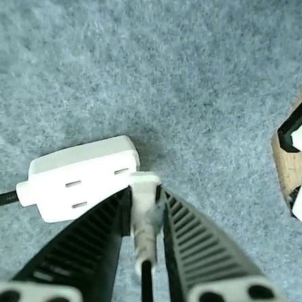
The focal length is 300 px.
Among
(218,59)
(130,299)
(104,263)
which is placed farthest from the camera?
(130,299)

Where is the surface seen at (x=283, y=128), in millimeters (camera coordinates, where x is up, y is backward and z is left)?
(13, -171, -74)

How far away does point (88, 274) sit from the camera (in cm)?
8.4

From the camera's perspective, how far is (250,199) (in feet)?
0.624

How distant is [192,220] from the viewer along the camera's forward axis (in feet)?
0.348

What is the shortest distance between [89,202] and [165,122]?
5.3 centimetres

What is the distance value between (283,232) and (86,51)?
17.5cm

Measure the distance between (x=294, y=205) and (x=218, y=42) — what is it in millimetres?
105

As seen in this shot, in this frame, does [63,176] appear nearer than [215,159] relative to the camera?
Yes

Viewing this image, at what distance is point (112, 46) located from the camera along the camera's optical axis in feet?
0.428

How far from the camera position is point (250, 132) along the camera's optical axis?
0.168 metres

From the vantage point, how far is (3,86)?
12.6cm

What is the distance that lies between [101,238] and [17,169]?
6.7 cm

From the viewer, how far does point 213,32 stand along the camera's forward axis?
139 mm

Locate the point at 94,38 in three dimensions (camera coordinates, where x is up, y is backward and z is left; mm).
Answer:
(47, -127, 23)

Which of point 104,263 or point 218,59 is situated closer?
point 104,263

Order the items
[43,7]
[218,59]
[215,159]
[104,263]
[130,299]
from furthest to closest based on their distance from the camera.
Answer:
[130,299], [215,159], [218,59], [43,7], [104,263]

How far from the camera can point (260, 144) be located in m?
0.173

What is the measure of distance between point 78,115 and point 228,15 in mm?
81

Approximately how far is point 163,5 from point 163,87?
0.035 m

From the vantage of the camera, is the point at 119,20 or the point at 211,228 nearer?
the point at 211,228

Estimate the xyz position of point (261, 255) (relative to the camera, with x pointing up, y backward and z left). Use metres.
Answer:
(-0.075, -0.217, -0.079)

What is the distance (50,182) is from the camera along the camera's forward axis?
13.0 centimetres
